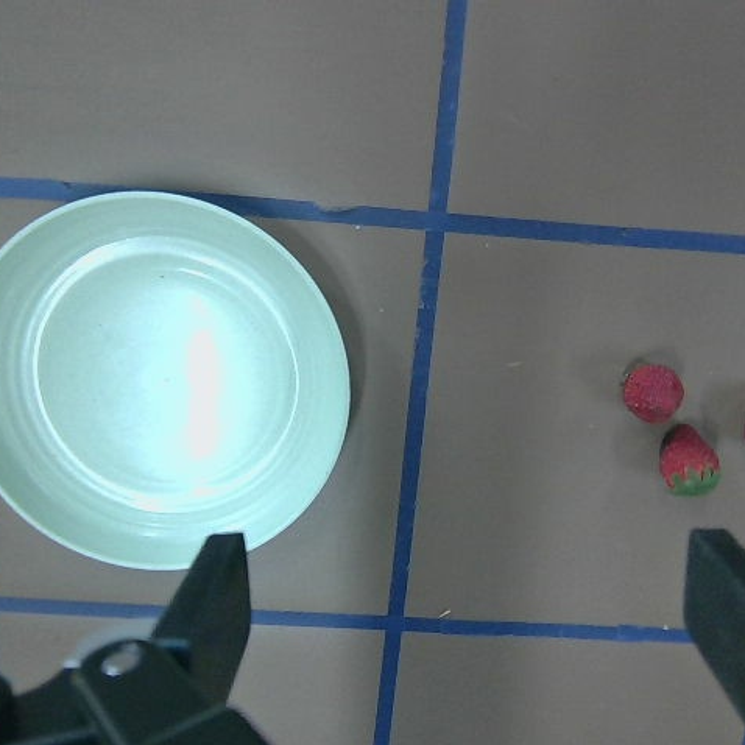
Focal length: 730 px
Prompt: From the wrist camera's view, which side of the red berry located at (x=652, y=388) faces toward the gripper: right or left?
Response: left

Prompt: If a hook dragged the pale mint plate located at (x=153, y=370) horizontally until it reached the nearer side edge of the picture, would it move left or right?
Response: left

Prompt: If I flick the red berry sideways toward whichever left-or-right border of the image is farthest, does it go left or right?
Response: left

